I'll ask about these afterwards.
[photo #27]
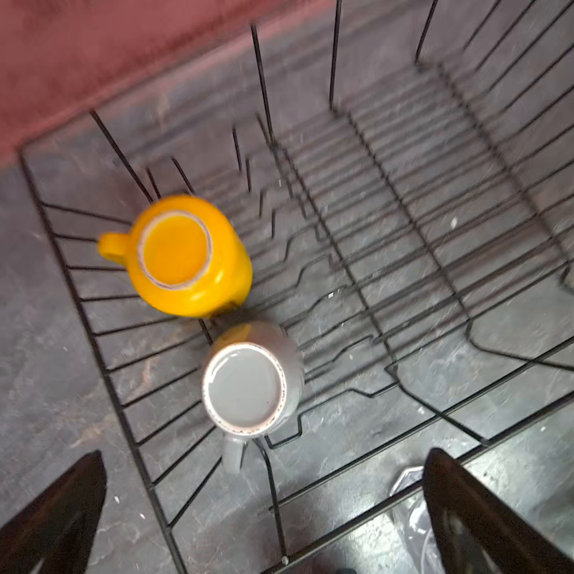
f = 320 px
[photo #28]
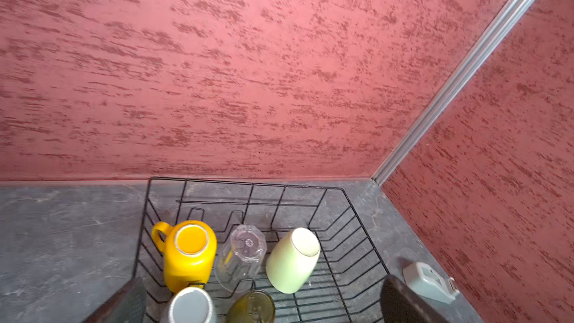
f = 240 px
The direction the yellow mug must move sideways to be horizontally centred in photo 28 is right.
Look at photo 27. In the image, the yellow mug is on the left.
